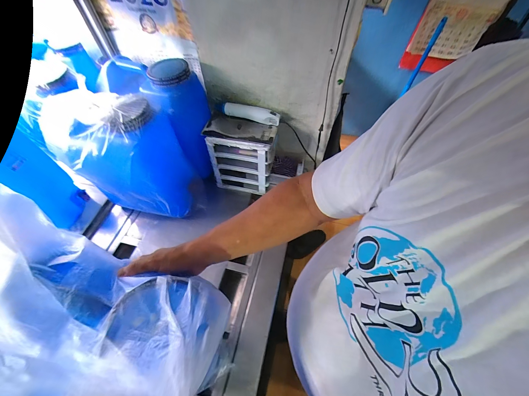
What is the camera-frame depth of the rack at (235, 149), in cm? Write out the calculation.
Opposite edges: (239, 118), (240, 191)
Real span across the line of sight ~ 26.8 cm
Span in the image = sqrt((240 - 239)**2 + (191 - 118)**2) = 73 px
Focal length ~ 230 px
Distance = focal length * real span / span in the image = 230 * 26.8 / 73 = 84.4 cm
